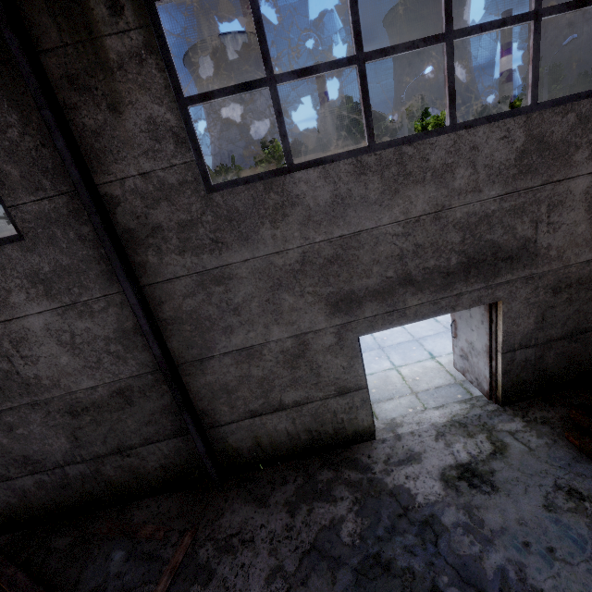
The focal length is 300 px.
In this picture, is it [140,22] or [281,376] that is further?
[281,376]

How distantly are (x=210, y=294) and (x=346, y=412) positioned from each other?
3113 mm

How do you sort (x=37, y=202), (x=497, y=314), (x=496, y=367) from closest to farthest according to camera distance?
1. (x=37, y=202)
2. (x=497, y=314)
3. (x=496, y=367)

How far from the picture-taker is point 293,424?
5203 millimetres

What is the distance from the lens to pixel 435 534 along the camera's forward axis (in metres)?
3.94

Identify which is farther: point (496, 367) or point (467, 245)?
point (496, 367)

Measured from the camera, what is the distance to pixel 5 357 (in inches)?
170

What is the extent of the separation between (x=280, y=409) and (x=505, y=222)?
14.9 ft

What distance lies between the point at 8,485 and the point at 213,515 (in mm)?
3592

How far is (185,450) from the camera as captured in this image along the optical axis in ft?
17.0

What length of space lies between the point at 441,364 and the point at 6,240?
27.3 ft

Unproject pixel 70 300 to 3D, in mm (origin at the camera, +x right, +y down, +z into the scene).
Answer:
(-3139, 58, 4125)

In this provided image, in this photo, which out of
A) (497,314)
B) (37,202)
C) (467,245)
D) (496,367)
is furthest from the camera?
(496,367)

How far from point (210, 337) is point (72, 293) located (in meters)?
1.95

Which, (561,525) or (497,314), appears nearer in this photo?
(561,525)

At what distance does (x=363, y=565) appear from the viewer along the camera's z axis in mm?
3807

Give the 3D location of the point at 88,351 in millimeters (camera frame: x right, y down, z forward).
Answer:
(-3091, 833, 4406)

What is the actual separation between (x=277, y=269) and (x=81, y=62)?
126 inches

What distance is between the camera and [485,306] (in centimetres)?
512

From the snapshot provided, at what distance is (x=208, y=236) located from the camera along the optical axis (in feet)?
13.1

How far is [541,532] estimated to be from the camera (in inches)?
146

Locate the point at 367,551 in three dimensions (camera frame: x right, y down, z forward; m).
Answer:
(0.95, 3.40, 3.93)

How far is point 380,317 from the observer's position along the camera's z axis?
466 centimetres
